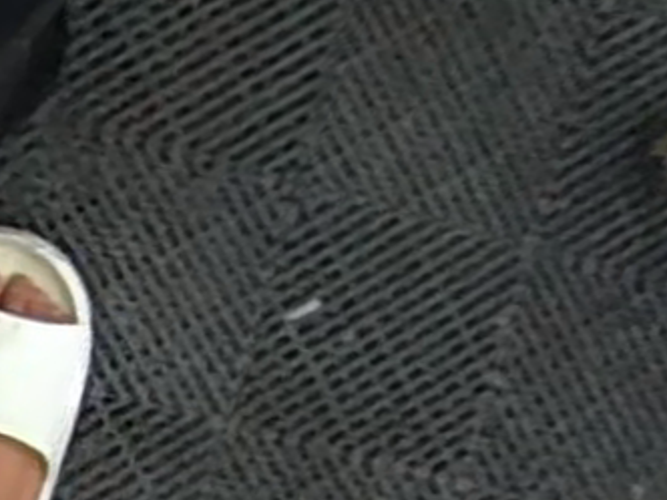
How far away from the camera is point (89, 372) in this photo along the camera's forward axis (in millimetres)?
1169

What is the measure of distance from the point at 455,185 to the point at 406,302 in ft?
0.32

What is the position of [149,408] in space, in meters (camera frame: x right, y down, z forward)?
(-0.142, 0.123, 1.202)

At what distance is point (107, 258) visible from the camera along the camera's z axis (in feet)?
3.87

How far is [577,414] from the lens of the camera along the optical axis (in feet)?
4.02

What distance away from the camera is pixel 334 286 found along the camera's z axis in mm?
1203

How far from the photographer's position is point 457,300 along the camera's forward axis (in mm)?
1207

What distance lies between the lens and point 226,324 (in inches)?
47.31

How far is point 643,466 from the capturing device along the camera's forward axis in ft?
4.06

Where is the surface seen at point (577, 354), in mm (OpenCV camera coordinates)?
(189, 81, 1223)

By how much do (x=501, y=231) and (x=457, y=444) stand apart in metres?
0.17

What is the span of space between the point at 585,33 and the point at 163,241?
35.6 cm

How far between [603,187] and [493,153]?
0.09 m

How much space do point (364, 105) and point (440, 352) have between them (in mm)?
199

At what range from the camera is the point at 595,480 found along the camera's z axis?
4.045 feet

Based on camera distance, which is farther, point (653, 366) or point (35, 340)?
point (653, 366)

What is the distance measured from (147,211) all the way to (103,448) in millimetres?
187

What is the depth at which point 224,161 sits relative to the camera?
3.893 ft

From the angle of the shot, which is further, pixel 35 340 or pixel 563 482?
pixel 563 482

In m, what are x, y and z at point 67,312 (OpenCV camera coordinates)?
(-0.198, 0.046, 1.154)
